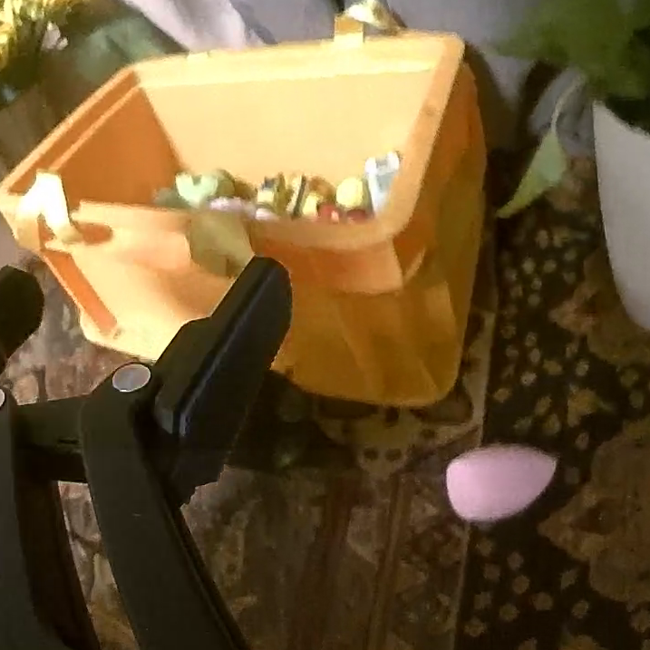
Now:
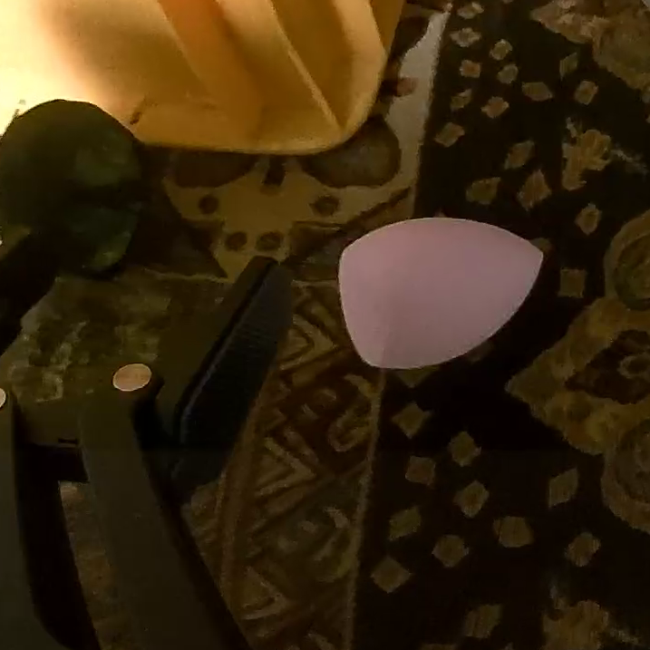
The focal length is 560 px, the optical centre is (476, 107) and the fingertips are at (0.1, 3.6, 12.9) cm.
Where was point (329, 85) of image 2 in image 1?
[430, 362]
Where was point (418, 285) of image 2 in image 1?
[487, 478]
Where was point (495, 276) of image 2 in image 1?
[530, 472]
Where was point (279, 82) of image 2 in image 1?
[403, 365]
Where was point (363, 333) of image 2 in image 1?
[457, 503]
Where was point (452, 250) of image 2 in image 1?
[505, 459]
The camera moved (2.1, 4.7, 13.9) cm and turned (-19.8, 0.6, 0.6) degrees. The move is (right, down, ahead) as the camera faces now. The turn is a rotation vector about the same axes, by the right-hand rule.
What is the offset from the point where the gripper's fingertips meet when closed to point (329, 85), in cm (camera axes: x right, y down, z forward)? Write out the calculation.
Match in image 1: (430, 362)
Lens distortion: large, but it has little effect on this depth
Without the rotation = (430, 362) rotated by (19.8, -0.6, -0.6) degrees = (430, 153)
Parallax in x = 430 - 329 = 101 px
Pixels from centre = 430 - 476 = -46 px
Depth = (focal length · move right - pixels from centre · move ahead) / parallax = (560 · 2.1 - (-46) · 13.9) / 101 = (1176 - (-639.4)) / 101 = 1815.4 / 101 = 18.0 cm
Right of the camera ≈ -4.9 cm
Down from the camera ≈ -0.7 cm
Offset = (right, down, depth) - fingertips = (-4.9, -0.7, 18.0) - (0.1, 3.6, 12.9) = (-5.0, -4.3, 5.1) cm
If I closed now, would that point be between the fingertips? no
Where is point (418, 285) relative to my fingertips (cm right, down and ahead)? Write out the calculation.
Match in image 1: (487, 478)
Lens distortion: too large to triangulate
Depth ≈ 12.7 cm
Right of the camera ≈ -1.4 cm
Down from the camera ≈ 4.2 cm
Offset = (right, down, depth) - fingertips = (-1.4, 4.2, 12.7) - (0.1, 3.6, 12.9) = (-1.5, 0.6, -0.2) cm
If I closed now, would that point be between the fingertips? yes
